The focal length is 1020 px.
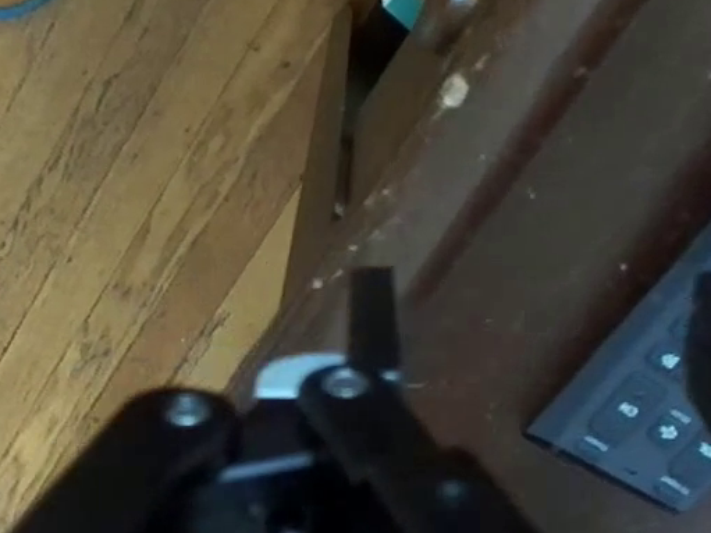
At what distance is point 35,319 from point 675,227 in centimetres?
86.5

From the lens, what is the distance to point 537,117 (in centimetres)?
22.6

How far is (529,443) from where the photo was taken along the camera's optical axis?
0.280 meters

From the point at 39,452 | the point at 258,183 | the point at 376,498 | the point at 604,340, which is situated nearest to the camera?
the point at 376,498

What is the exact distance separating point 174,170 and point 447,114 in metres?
0.762

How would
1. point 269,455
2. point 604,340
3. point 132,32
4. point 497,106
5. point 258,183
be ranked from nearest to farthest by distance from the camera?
point 269,455
point 497,106
point 604,340
point 132,32
point 258,183

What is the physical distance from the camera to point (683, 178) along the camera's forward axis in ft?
0.810

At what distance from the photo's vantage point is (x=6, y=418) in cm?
107.1

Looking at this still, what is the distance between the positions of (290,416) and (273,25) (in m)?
0.798

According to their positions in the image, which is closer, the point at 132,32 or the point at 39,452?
the point at 132,32

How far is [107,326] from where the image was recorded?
1.021 meters

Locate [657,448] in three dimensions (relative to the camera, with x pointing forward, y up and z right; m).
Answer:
(0.260, -0.046, 0.076)

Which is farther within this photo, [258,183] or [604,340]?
[258,183]

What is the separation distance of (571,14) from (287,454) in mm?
129

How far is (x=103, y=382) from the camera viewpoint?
1051mm

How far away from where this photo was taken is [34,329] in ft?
3.357

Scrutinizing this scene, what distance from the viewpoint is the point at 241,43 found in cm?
89.4

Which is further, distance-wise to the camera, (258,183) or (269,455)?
(258,183)

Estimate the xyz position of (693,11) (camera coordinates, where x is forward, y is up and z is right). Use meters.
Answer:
(0.230, 0.058, 0.077)

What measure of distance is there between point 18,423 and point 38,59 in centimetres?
39.5

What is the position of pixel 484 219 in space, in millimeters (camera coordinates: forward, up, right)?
(251, 12, 32)

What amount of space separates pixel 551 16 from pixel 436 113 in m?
0.031

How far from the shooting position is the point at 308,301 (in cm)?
23.0
